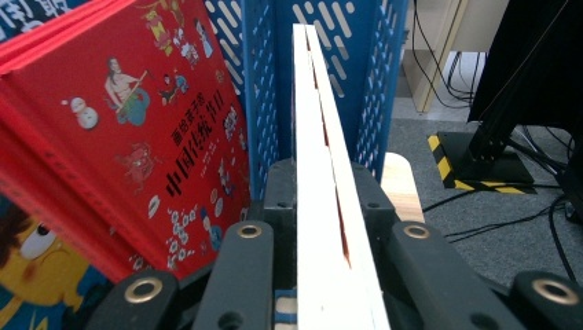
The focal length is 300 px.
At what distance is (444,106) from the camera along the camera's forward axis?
5.157 feet

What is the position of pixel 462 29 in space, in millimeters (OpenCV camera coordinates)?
(736, -579, 1267)

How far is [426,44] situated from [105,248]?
150.4 cm

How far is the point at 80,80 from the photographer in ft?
0.40

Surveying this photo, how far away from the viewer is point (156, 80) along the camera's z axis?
0.17 m

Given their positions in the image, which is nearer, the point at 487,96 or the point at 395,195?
the point at 395,195

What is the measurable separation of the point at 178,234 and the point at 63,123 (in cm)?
9.1

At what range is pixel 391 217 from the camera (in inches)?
3.12

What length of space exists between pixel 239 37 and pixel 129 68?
13.2 centimetres

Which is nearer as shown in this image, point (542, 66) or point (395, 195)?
point (395, 195)

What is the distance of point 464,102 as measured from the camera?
1.58m

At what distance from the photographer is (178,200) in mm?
184

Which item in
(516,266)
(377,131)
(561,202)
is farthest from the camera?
(561,202)

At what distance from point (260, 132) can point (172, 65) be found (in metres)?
0.07

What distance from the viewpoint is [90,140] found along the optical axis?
125mm

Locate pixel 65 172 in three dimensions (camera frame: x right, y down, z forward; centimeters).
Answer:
(-9.1, 0.3, 12.0)

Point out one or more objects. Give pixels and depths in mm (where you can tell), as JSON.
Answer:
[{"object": "blue rack", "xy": [344, 62], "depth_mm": 262}, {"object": "white book", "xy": [316, 171]}, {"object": "red book", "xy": [129, 138], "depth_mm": 147}]

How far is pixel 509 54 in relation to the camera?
101.7cm
